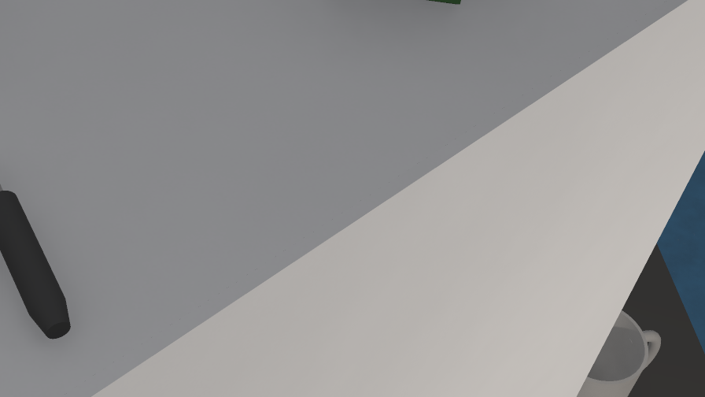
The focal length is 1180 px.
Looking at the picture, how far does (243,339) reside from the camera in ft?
0.948

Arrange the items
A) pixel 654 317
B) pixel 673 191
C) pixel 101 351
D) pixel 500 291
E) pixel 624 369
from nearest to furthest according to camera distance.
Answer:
pixel 101 351, pixel 500 291, pixel 673 191, pixel 624 369, pixel 654 317

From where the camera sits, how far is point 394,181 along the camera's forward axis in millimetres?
304

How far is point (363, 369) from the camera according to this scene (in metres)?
0.369

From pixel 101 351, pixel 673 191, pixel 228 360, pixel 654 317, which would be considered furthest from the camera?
pixel 654 317

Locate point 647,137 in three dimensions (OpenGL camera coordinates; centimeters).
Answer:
(11.1, 2.3, -44.1)

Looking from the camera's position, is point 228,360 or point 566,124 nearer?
point 228,360

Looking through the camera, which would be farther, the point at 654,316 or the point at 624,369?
the point at 654,316

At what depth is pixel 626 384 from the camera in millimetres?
954

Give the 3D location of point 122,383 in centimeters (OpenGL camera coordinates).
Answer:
(-5.0, -4.0, -25.7)

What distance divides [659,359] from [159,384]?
905 millimetres

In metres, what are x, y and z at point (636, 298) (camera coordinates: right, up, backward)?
(0.278, -0.098, -1.150)

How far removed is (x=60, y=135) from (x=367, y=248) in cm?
8.4

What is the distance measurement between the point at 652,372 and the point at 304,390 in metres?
0.814

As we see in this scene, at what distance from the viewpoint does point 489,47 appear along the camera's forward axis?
34.5cm

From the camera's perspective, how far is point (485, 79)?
1.102ft

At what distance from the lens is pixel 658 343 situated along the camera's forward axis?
1016 millimetres

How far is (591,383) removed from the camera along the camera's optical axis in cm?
94.7

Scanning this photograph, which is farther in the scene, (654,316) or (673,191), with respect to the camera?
(654,316)

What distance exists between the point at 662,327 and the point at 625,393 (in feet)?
0.592

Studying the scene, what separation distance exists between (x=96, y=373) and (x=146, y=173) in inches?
2.34

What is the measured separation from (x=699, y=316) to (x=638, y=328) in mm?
1165

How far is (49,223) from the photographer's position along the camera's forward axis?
0.280 m
